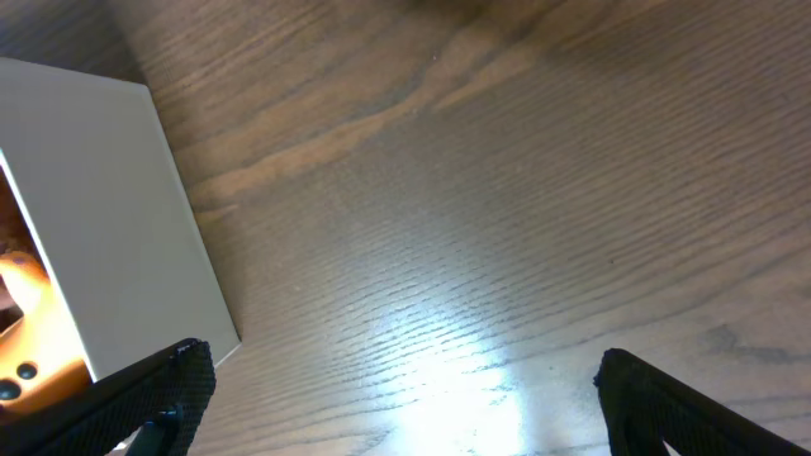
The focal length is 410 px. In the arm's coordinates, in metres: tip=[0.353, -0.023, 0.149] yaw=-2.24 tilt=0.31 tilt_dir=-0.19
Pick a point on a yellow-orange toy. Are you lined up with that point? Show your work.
Yellow-orange toy: pixel (43, 371)
Spot straight below the gripper: (440, 243)
Offset right in the image ~ -0.226 m
Offset up in the image ~ -0.073 m
Image right, in the arm's axes = (cos(yaw), sin(yaw)) = (cos(-2.24), sin(-2.24)) = (-0.620, -0.784)
Image up, in the arm's axes = (-sin(yaw), cos(yaw)) = (0.784, -0.620)
Move = offset right * image right + offset up * image up = -0.226 * (-0.620, -0.784) + (-0.073) * (0.784, -0.620) = (0.083, 0.222) m
Target = tip + move = (0.353, -0.023) + (0.083, 0.222) = (0.436, 0.199) m
Distance to move = sqrt(0.083**2 + 0.222**2) = 0.237 m
Lined up (within 0.02 m)? 0.237 >= 0.02, so no
